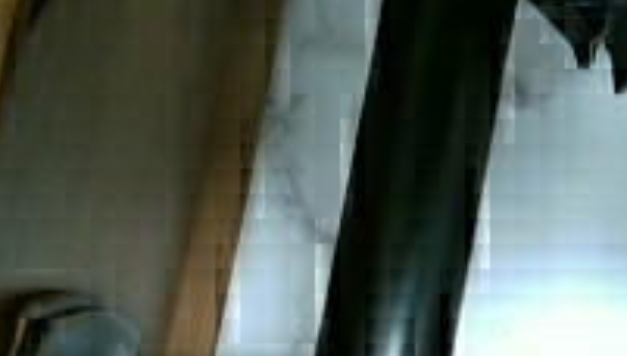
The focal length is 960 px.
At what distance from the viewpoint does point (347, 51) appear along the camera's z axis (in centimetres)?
22.8

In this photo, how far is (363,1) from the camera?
23.0cm

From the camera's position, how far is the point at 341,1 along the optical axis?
23.0 cm

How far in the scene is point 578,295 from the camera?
211 mm

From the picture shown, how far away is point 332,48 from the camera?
0.749 feet
